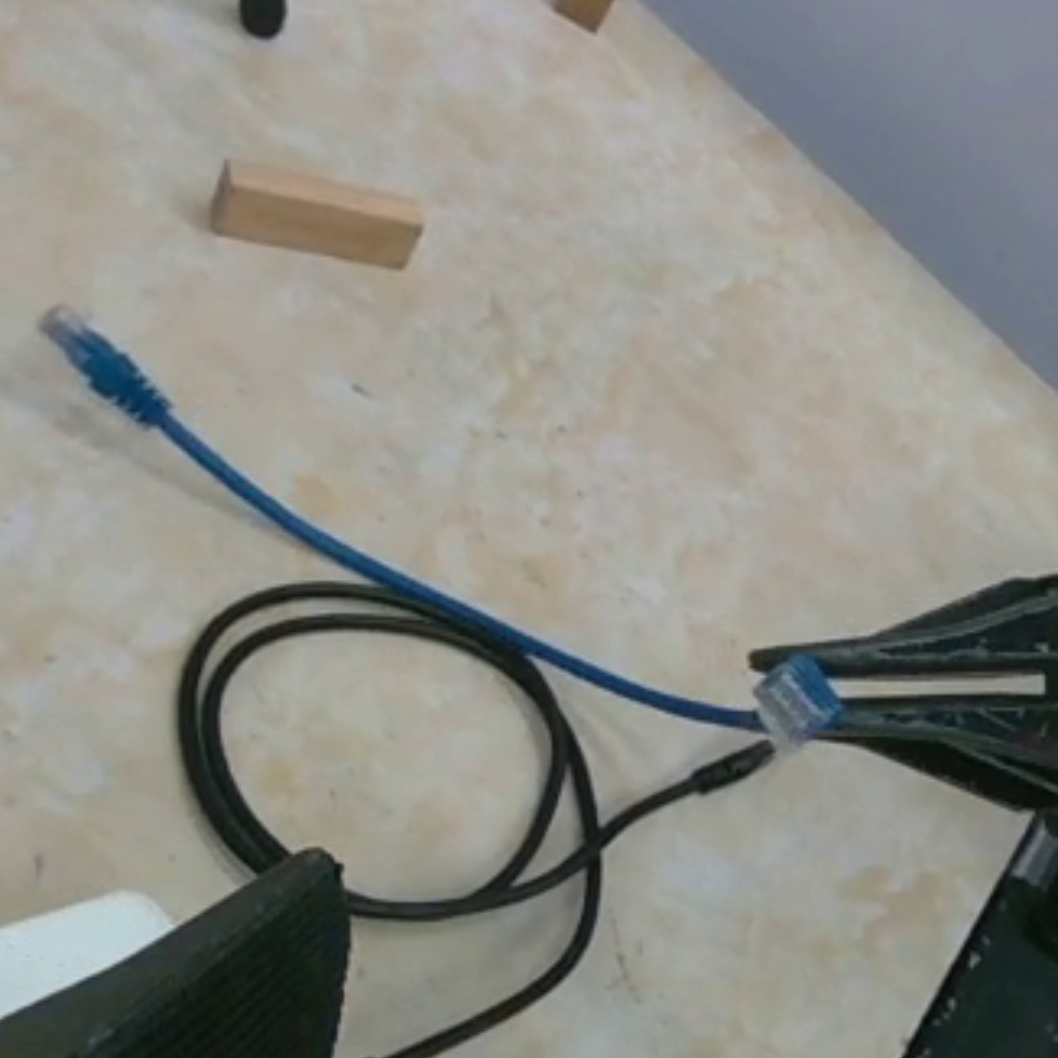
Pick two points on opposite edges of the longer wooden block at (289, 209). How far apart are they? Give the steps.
True span ≈ 7.7 cm
Edges: (214, 194), (421, 235)
Apparent span = sqrt((421 - 214)^2 + (235 - 194)^2) = 211 px
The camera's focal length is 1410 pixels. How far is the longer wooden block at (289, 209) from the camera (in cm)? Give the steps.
Depth = focal length * true span / apparent span = 1410 * 7.7 / 211 = 51.5 cm
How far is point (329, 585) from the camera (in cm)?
45.8
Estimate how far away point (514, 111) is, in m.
0.658
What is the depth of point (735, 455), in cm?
60.6
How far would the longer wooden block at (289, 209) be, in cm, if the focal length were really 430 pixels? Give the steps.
Depth = focal length * true span / apparent span = 430 * 7.7 / 211 = 15.7 cm
